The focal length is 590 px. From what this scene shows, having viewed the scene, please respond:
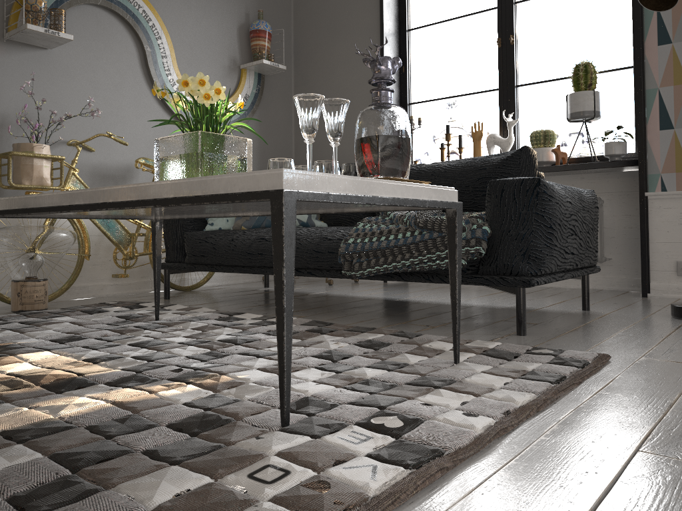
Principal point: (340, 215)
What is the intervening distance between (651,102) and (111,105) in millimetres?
3281

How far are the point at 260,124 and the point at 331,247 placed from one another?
7.96ft

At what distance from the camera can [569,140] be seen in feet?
111

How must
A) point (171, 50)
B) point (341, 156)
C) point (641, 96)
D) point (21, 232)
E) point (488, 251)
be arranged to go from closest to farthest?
point (488, 251), point (21, 232), point (641, 96), point (171, 50), point (341, 156)

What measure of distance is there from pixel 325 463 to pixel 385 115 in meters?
0.96

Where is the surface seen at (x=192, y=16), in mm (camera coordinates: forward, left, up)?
(4306, 1088, 1450)

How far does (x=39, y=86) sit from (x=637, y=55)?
3.47 metres

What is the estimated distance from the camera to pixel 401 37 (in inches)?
185

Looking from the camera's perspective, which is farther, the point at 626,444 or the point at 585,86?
the point at 585,86

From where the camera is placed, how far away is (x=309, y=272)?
8.97 feet

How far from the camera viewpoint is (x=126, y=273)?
12.0ft

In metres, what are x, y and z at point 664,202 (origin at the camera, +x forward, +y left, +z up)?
(3.34, -1.83, 0.07)

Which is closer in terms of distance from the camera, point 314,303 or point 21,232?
point 21,232

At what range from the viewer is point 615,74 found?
3242 centimetres

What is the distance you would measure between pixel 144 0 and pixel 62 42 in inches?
31.4

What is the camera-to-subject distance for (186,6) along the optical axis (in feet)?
14.0

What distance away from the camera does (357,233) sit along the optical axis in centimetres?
257

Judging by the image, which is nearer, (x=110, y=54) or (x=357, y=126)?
(x=357, y=126)

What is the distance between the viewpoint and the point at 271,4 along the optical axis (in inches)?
195

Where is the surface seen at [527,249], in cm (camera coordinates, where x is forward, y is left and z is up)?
(217, -68, -13)

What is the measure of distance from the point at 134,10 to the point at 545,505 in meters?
3.91

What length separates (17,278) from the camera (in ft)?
9.45

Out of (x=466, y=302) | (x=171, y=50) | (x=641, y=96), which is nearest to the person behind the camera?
(x=466, y=302)
